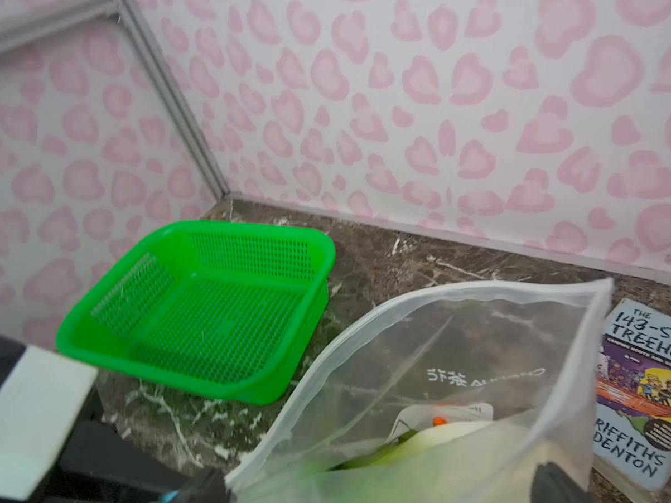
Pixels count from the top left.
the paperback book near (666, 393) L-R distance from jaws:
0.306 metres right
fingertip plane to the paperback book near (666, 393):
0.230 metres
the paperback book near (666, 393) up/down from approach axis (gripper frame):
0.193 metres down
